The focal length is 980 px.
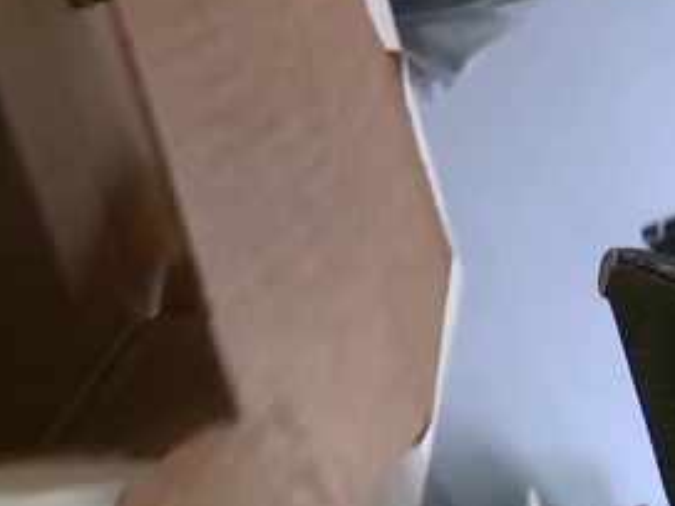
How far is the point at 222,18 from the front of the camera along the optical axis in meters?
0.12

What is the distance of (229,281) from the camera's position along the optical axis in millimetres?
112

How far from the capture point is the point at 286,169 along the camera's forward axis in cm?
12.9

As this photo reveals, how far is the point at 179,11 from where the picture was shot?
0.354ft

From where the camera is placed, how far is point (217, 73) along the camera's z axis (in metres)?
0.11

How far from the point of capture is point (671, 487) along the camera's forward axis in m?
0.10

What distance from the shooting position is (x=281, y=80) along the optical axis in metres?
0.13

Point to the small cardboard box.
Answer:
(127, 105)
